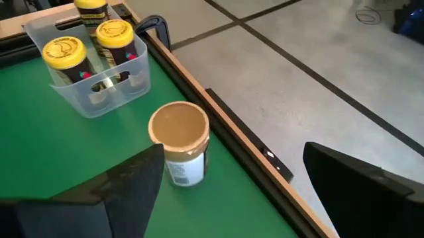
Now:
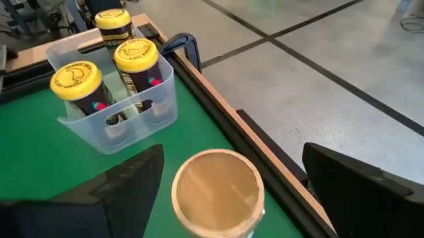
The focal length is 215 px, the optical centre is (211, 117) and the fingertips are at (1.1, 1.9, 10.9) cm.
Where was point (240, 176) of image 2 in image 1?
[197, 120]
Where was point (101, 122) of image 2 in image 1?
[86, 89]
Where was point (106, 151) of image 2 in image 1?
[89, 116]
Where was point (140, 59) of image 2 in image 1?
[118, 37]
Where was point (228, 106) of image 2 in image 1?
[197, 84]
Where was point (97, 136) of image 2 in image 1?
[81, 102]
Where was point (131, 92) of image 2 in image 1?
[110, 65]
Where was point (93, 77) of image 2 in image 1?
[79, 50]
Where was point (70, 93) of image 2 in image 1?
[61, 63]
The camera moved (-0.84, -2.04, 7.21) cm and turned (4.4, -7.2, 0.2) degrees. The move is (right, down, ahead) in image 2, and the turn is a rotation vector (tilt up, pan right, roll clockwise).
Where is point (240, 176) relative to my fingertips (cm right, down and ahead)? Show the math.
In image 1: (197, 120)
Lens distortion: small
With the camera's turn undone = (197, 120) rotated by (-4.4, 7.2, -0.2) degrees = (224, 137)
Disparity in y = 137 − 176 = -39 px
Pixels from centre = 137 − 117 = 20 px
Depth = (focal length × move down − pixels from centre × move ahead) / disparity = (215 × (-2.04) − 20 × 7.21) / (-39) = (-438.6 − 144.2) / (-39) = -582.8 / (-39) = 14.9 cm
Right of the camera = (x − centre x) × depth / focal length = (240 − 211) × 14.9 / 215 = 2.0 cm
Down from the camera = (y − centre y) × depth / focal length = (176 − 117) × 14.9 / 215 = 4.1 cm
Offset = (right, down, depth) − fingertips = (2.0, 4.1, 14.9) − (1.1, 1.9, 10.9) = (0.9, 2.2, 4.0) cm
Between the fingers? no
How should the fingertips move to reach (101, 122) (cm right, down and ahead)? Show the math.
In image 1: (86, 89)
Lens distortion: small
With the camera's turn undone = (86, 89) rotated by (-4.4, 7.2, -0.2) degrees = (120, 107)
Disparity in x = 120 − 101 = 19 px
Pixels from centre = 120 − 211 = -91 px
Depth = (focal length × move right − pixels from centre × move ahead) / disparity = (215 × (-0.84) − (-91) × 7.21) / 19 = (-180.6 − (-656.11)) / 19 = 475.51 / 19 = 25.0 cm
Right of the camera = (x − centre x) × depth / focal length = (101 − 211) × 25.0 / 215 = -12.8 cm
Down from the camera = (y − centre y) × depth / focal length = (122 − 117) × 25.0 / 215 = 0.6 cm
Offset = (right, down, depth) − fingertips = (-12.8, 0.6, 25.0) − (1.1, 1.9, 10.9) = (-13.9, -1.3, 14.1) cm
Between the fingers? no
